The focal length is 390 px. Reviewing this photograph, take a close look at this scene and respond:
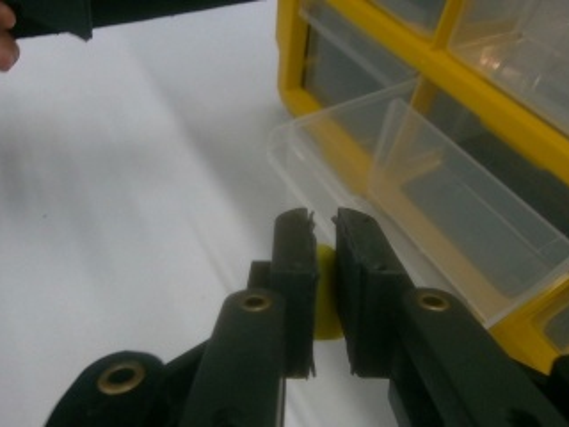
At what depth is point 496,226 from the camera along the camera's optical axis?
0.593 feet

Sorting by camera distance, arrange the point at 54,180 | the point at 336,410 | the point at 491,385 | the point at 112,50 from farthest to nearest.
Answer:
the point at 112,50 → the point at 54,180 → the point at 336,410 → the point at 491,385

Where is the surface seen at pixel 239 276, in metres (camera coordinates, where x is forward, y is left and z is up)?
(0.245, 0.029, -0.040)

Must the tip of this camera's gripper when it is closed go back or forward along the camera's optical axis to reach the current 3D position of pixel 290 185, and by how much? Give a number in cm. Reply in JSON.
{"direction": "forward", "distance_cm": 5.9}

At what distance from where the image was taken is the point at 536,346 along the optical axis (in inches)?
7.98

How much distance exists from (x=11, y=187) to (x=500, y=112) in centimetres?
31.4

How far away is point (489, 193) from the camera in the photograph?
17.6 centimetres

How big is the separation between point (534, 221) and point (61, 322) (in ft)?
0.808

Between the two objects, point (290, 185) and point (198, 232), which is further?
point (198, 232)

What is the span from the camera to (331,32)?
0.256 metres

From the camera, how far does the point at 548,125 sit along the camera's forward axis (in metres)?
0.166

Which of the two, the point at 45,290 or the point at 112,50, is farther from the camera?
the point at 112,50

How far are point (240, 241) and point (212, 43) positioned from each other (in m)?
0.259

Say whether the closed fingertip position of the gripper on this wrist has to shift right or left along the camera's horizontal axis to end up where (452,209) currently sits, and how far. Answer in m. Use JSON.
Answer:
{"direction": "right", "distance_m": 0.078}

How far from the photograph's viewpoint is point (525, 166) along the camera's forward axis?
0.596ft

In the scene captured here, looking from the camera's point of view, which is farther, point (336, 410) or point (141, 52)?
point (141, 52)

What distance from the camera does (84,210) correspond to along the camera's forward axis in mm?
269

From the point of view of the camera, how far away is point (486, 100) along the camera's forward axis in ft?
0.595

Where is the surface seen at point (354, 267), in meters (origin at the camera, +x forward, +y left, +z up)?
(0.080, -0.015, -0.011)

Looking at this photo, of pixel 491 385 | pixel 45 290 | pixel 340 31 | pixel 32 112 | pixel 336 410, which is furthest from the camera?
pixel 32 112

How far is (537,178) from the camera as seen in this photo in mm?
179

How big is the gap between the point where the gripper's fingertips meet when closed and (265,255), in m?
0.147

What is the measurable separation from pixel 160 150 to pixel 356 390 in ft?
0.742

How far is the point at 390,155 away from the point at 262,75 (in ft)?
0.681

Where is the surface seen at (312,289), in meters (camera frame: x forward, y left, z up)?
(0.078, -0.006, -0.015)

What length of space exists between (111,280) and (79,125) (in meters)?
0.157

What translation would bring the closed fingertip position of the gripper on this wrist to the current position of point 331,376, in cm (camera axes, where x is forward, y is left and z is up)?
(9.9, -1.6, -8.3)
